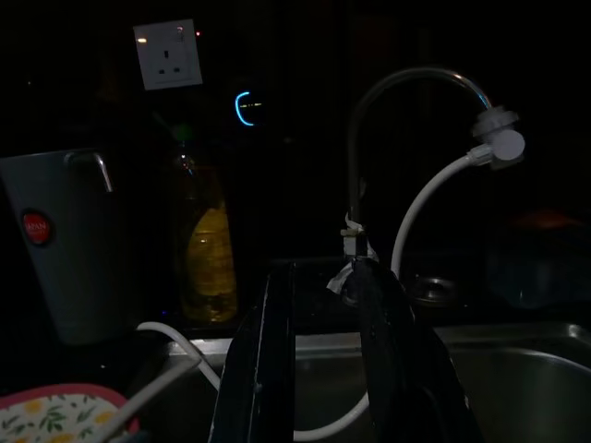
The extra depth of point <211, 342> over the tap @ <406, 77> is 6.6 cm.
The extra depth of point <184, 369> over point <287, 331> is 36.6 cm.
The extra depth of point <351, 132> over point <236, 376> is 38.8 cm.
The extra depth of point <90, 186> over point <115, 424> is 12.5 cm.
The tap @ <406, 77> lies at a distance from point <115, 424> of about 43.0 cm.
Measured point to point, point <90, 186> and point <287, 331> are 42.1 cm apart.
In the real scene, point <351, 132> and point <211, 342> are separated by 31.7 cm, point to point.
